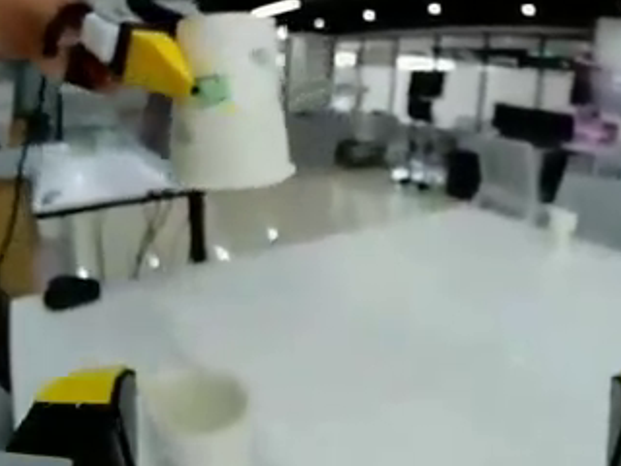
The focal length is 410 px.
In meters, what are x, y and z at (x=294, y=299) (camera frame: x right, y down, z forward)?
(-0.026, 0.102, 0.624)

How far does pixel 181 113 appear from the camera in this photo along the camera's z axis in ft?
0.644

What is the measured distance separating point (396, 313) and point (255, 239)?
274.7 cm

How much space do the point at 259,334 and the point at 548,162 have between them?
13.109 ft

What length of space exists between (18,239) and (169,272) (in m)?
1.352

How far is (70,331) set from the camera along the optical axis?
48.0cm

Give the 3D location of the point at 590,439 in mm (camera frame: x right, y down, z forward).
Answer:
(275, 224, 311)

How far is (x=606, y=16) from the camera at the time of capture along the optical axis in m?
3.511

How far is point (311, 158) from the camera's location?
5.734 m

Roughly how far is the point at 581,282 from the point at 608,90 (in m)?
2.470

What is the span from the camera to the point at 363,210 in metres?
4.186

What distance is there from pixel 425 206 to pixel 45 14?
4.451 meters

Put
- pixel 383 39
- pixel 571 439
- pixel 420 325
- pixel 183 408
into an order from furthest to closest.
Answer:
pixel 383 39
pixel 420 325
pixel 571 439
pixel 183 408

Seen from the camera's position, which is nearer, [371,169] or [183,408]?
[183,408]

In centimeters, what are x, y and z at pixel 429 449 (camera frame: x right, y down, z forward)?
(10.5, 20.7, 33.8)

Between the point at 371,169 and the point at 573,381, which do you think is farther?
the point at 371,169

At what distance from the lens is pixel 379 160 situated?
611.7 cm

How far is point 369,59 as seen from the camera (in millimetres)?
6045

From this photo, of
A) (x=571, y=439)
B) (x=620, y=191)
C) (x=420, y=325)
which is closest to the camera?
(x=571, y=439)

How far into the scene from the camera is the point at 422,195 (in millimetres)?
4916

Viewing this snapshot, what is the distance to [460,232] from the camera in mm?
971

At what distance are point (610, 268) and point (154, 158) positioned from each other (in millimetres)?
989

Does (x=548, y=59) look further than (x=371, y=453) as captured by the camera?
Yes
